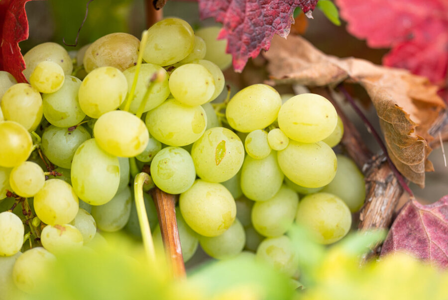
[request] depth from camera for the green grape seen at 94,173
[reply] Its depth is about 0.170 metres.
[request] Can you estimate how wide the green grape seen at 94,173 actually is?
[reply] It's about 0.016 metres across.
